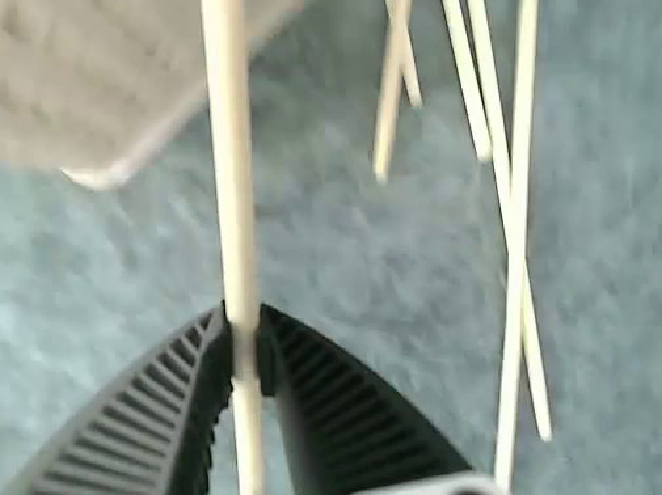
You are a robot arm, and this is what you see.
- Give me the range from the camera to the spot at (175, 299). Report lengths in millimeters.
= 235
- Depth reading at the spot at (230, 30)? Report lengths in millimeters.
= 102
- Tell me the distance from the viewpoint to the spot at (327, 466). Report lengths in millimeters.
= 86
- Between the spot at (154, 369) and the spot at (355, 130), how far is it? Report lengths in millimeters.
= 149
